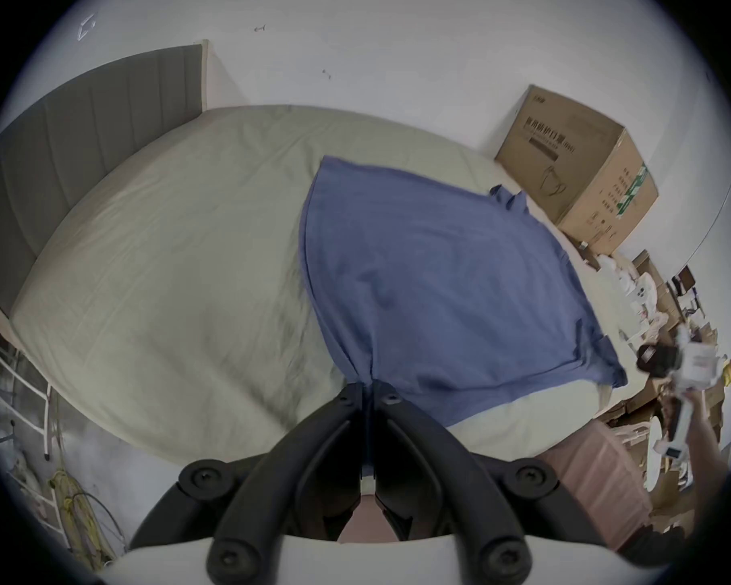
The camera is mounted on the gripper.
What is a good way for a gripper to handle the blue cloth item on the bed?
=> Pinch it firmly by an edge or corner and move it slowly, so it doesn't slip or bunch up.
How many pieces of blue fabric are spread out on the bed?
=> Just one.
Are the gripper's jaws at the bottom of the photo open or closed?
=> The gripper looks closed, with its tips together at the edge of the fabric.
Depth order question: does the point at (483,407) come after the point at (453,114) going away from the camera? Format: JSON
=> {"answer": false}
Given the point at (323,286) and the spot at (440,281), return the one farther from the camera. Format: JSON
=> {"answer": "spot at (440,281)"}
